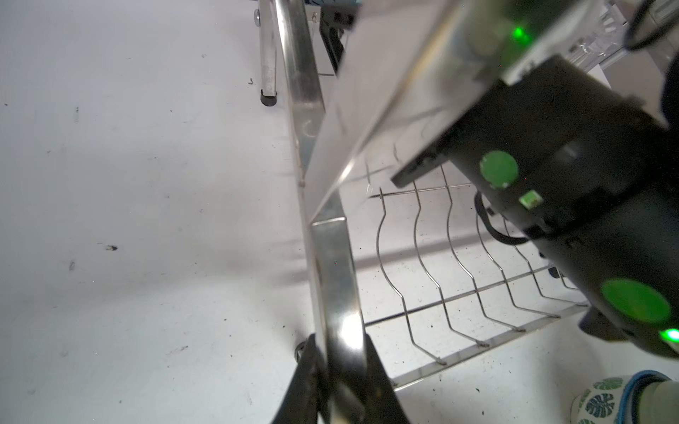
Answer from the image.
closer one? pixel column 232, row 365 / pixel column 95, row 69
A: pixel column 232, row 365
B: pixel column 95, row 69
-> A: pixel column 232, row 365
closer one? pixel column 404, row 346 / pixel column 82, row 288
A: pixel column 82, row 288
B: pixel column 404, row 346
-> A: pixel column 82, row 288
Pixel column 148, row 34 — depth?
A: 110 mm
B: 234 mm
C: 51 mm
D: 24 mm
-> B: 234 mm
